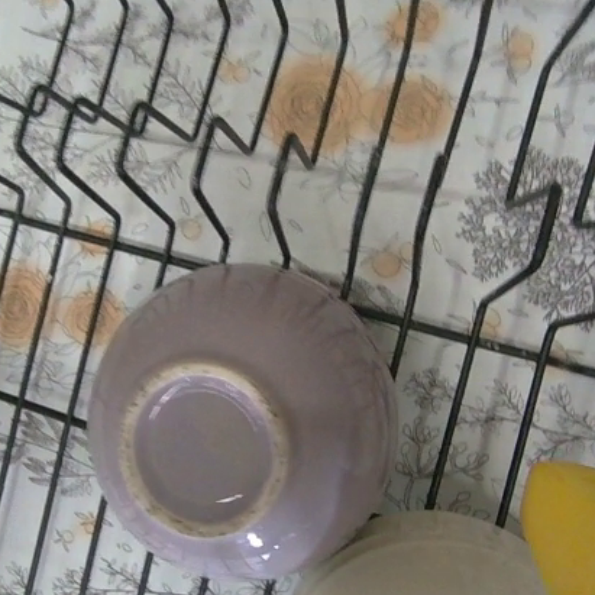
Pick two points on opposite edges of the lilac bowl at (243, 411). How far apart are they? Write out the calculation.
True span: about 9.8 cm
Opposite edges: (242, 265), (242, 576)
Span in pixels = 576 - 265 = 311 px
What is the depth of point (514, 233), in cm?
23.3
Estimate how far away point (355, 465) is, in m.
0.166
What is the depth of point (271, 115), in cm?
25.9
